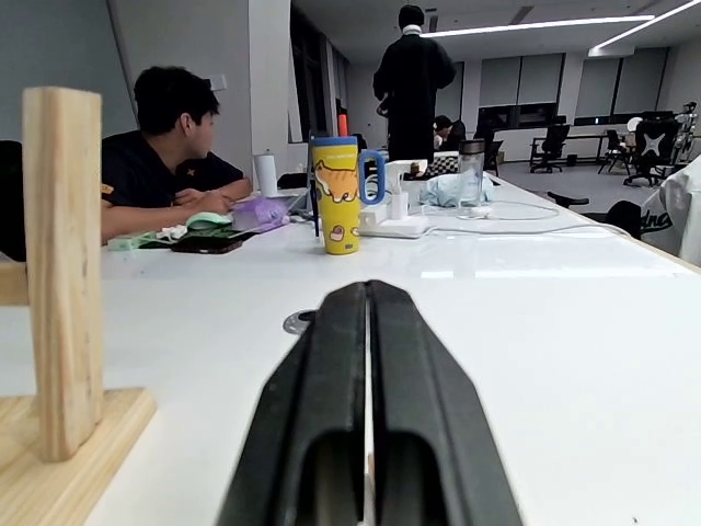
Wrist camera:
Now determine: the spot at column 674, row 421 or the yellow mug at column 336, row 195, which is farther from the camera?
the yellow mug at column 336, row 195
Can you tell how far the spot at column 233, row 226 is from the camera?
about 86.7 cm
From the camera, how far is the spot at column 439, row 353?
about 6.9 cm
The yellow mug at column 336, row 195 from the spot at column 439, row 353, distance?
about 55.7 cm
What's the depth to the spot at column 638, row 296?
about 40.1 cm
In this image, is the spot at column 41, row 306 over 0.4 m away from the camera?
no
